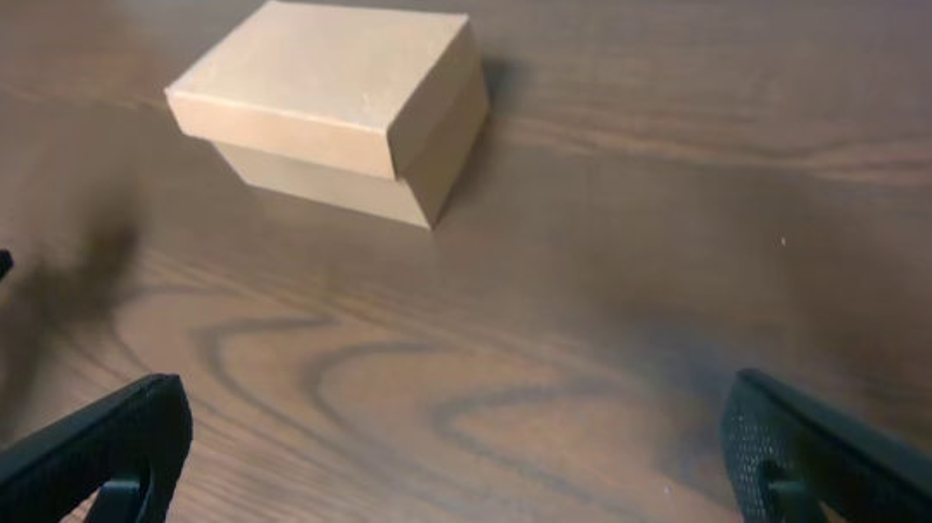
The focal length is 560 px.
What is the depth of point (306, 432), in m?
0.368
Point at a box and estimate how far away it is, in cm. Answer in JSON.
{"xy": [335, 94], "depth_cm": 37.7}
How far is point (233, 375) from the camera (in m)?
0.403
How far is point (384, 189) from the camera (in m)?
0.410
